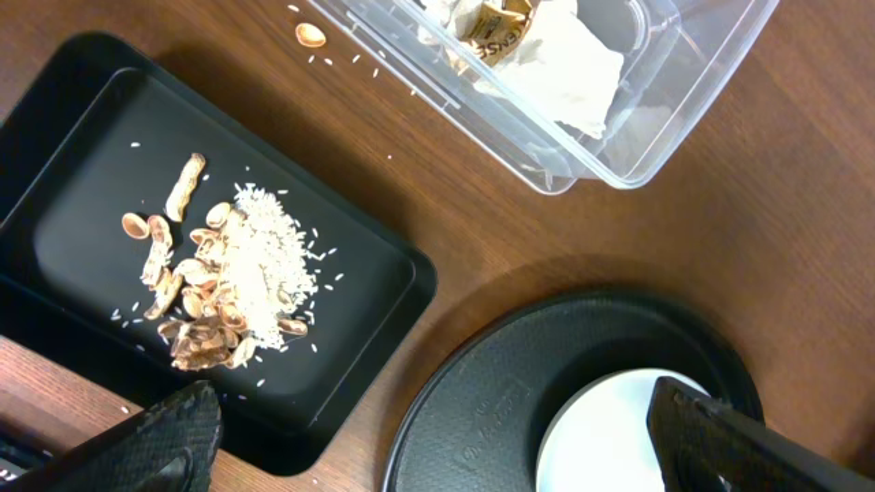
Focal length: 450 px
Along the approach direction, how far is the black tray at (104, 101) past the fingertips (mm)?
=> About 236 mm
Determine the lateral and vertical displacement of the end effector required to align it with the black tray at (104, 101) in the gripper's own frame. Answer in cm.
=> Left: 22.4 cm, then up: 3.0 cm
